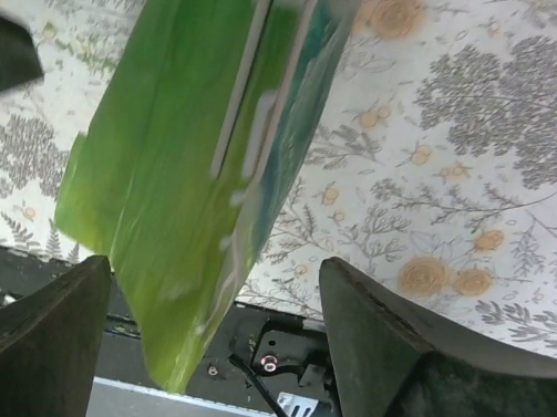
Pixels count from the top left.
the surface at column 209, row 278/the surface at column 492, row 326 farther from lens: The surface at column 492, row 326
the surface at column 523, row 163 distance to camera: 35.9 centimeters
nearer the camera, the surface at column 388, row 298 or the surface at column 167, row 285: The surface at column 388, row 298
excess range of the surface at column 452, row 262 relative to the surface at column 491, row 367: 32.8 centimeters
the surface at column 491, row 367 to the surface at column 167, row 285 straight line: 9.9 centimeters
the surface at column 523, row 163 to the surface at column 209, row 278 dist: 29.8 centimeters
